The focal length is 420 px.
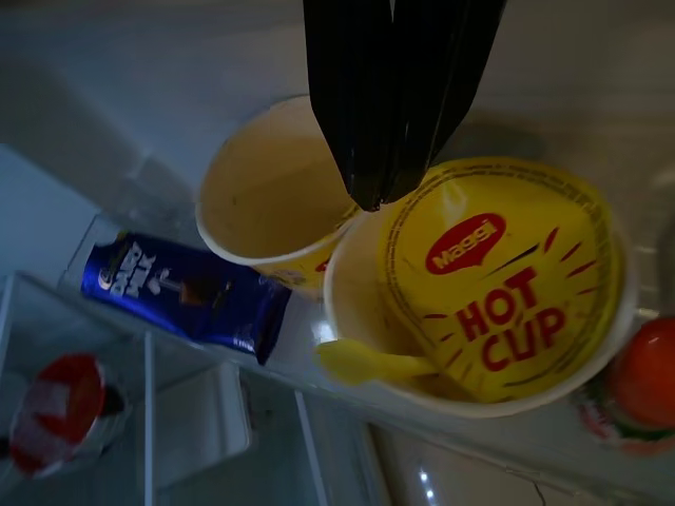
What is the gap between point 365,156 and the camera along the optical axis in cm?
8.1

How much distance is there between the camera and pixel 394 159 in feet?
0.266

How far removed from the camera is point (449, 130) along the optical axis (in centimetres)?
7.8

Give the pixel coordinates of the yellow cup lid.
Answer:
(495, 278)

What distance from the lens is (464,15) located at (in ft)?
0.198

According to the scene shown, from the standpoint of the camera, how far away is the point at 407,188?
0.091 m

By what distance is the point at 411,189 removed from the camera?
9.2 cm

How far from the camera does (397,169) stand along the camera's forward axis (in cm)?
8.4

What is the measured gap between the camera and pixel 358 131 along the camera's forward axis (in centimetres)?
7.5
